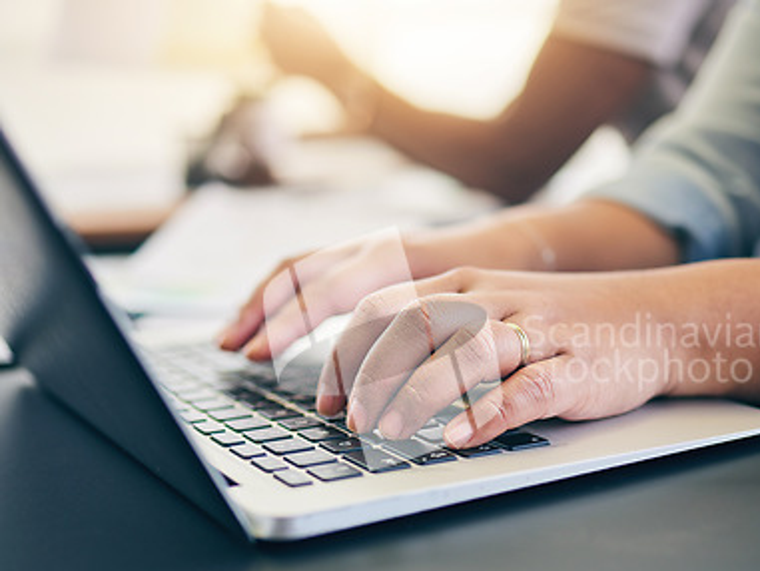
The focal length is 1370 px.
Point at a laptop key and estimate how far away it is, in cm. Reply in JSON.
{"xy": [417, 452], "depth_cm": 57.9}
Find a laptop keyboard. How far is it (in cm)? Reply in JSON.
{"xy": [294, 422], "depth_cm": 63.0}
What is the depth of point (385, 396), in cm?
60.0
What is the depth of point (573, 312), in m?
0.661
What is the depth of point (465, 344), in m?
0.614
